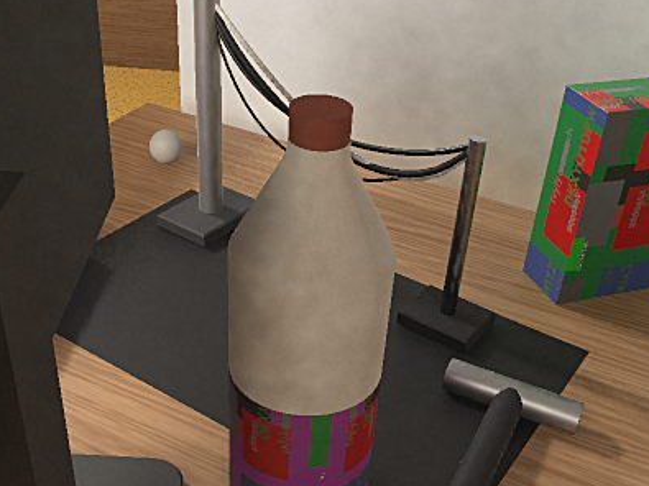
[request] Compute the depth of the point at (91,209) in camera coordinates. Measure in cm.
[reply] 62 cm
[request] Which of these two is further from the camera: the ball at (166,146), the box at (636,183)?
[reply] the ball
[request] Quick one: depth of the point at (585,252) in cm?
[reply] 79 cm
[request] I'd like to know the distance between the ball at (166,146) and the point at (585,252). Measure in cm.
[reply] 49 cm
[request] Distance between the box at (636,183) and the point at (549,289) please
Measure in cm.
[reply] 13 cm
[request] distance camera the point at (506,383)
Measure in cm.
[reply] 68 cm
